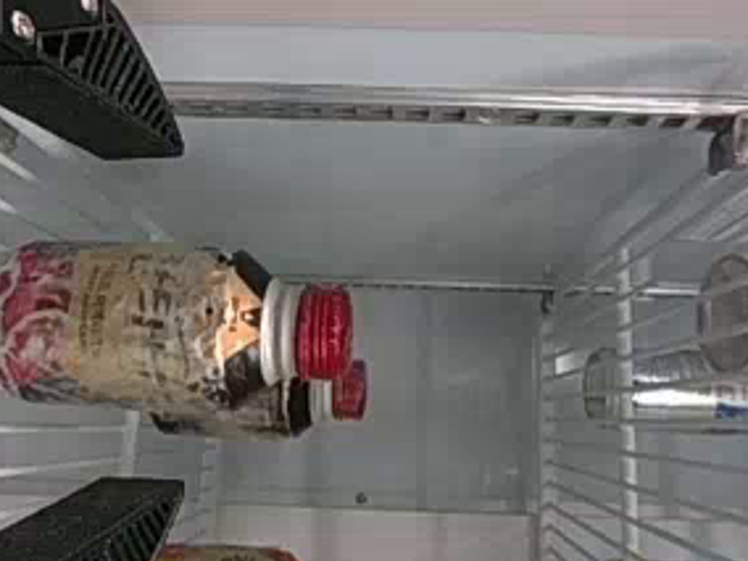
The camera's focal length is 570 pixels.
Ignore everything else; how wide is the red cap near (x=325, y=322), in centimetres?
2.0 centimetres
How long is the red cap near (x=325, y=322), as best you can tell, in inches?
1.3 inches
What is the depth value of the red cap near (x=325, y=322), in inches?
8.4 inches
